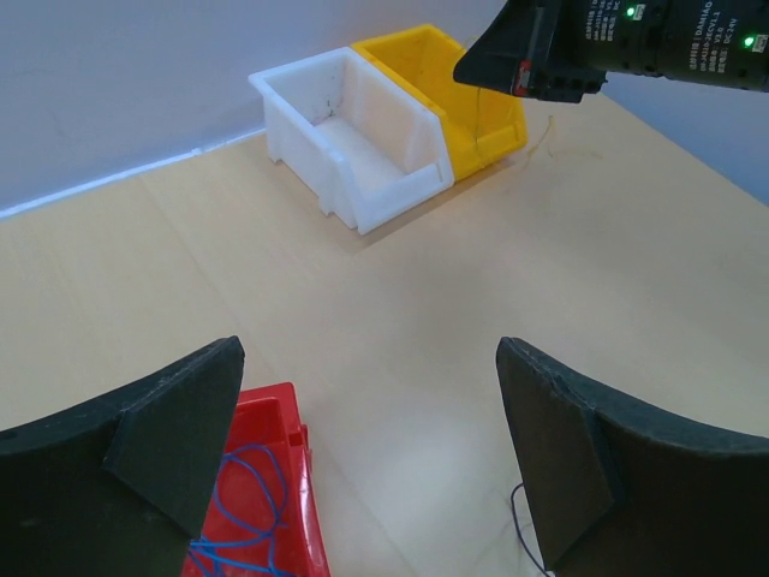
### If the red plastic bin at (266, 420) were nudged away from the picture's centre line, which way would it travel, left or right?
Left.

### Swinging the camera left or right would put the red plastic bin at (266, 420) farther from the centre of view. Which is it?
Right.

